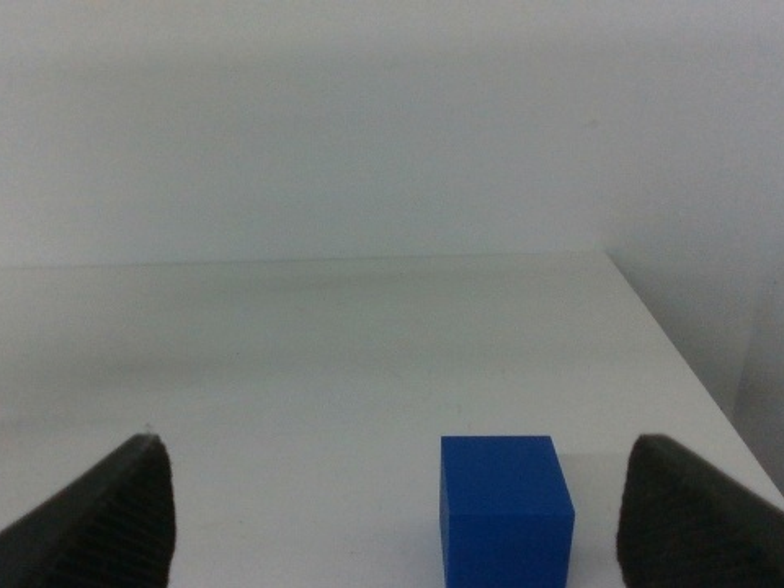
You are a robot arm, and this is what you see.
| pre-approach end effector alignment for the blue cube at [508, 513] | 5 cm to the right, 11 cm down |
| remaining stroke from the jaw tips to the blue cube at [508, 513] | 15 cm |
